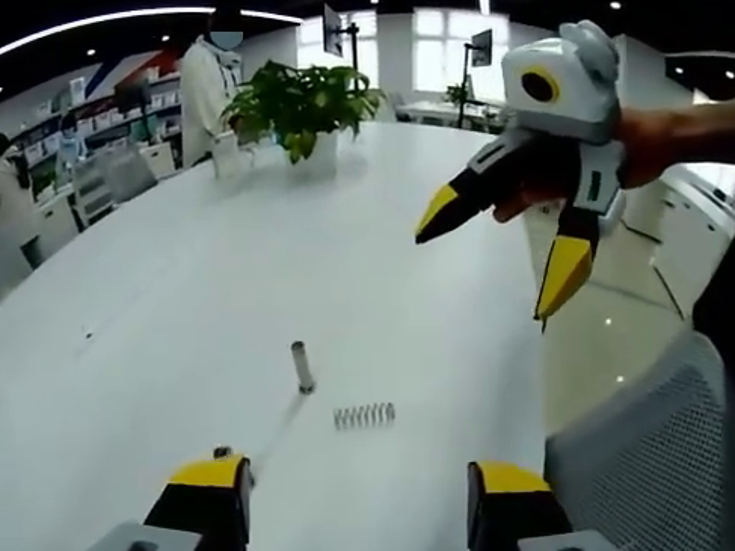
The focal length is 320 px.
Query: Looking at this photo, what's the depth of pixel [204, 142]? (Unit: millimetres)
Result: About 1275 millimetres.
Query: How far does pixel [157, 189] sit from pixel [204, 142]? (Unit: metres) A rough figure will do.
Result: About 0.46 metres.
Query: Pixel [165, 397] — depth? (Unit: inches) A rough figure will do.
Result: About 10 inches.
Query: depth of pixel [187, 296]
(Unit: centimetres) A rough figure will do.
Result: About 41 centimetres.
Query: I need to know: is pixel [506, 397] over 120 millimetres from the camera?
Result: Yes.
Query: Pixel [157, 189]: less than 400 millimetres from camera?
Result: No.
